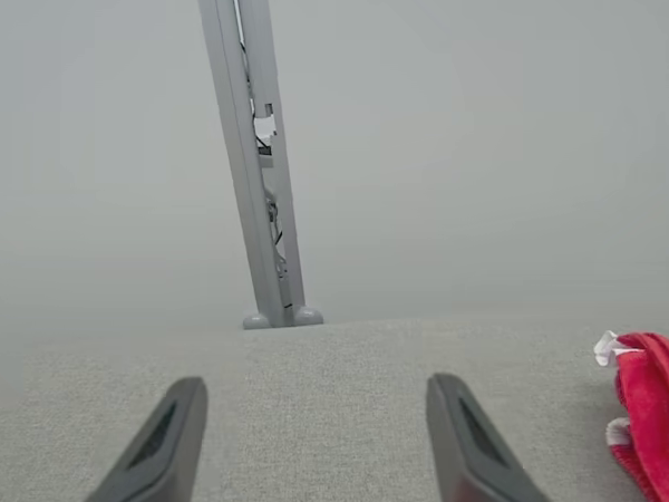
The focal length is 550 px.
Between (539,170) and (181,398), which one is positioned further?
(539,170)

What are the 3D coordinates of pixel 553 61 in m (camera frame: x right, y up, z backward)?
(0.233, 0.199, -0.638)

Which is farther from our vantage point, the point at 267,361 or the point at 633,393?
the point at 267,361

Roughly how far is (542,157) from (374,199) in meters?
0.198

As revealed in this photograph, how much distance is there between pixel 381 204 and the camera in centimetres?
69.7

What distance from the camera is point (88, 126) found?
2.182ft

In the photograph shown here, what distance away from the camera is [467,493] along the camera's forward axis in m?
0.078

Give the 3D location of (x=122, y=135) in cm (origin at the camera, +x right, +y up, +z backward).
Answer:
(-25.2, 13.5, -66.9)

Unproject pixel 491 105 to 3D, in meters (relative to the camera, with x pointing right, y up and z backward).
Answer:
(0.173, 0.159, -0.654)

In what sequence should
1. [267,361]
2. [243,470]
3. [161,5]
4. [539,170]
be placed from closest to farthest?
[243,470] → [267,361] → [161,5] → [539,170]

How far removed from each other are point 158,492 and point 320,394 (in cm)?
27.5

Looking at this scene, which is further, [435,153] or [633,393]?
[435,153]

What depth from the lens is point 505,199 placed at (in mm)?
690

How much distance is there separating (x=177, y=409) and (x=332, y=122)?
601 mm

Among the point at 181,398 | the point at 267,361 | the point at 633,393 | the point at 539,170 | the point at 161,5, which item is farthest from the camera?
the point at 539,170

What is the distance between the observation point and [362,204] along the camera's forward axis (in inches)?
27.47

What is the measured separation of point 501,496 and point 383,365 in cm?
30.3

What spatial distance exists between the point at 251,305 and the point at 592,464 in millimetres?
535

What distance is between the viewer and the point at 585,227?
699 mm

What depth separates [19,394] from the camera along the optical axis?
0.368m

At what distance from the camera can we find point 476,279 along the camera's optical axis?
0.727 meters

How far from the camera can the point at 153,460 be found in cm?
7.9

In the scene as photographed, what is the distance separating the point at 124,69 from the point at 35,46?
0.331ft
